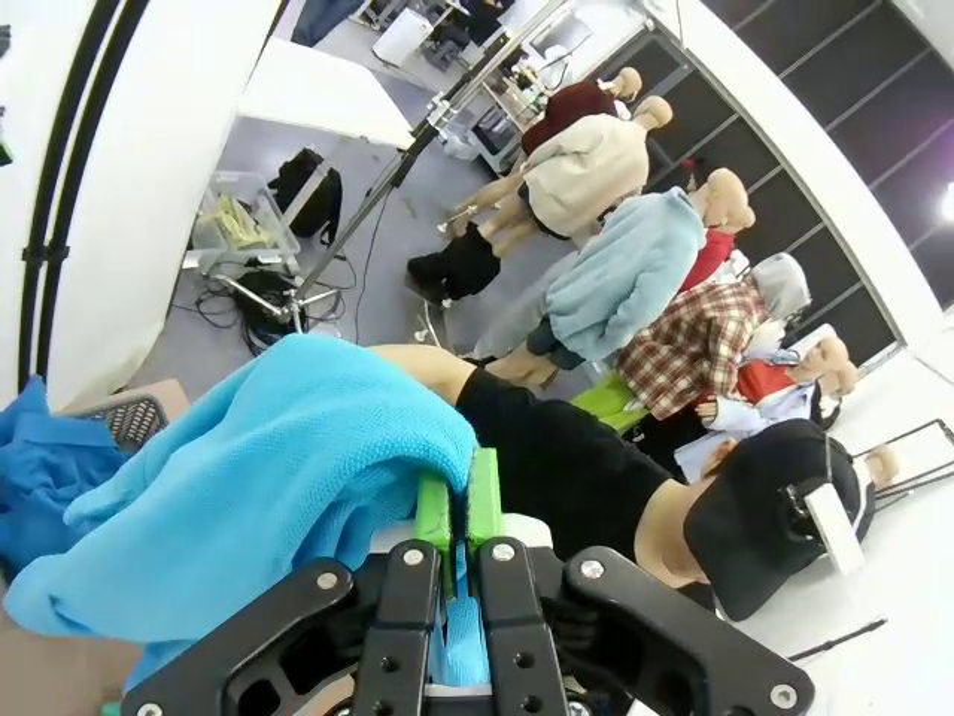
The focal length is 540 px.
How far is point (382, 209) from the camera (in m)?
3.300
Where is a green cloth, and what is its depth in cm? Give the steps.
Location: (607, 399)
Edges: (593, 386), (627, 428)
Apparent size = sqrt((627 - 593)^2 + (428 - 386)^2) = 54 px
Actual size ≈ 23.0 cm
Distance from the camera = focal length * actual size / apparent size = 540 * 23.0 / 54 = 230.0 cm
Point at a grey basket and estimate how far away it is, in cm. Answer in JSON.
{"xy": [137, 418], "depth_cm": 65.4}
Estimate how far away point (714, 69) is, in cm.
426.9
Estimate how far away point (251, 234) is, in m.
2.228
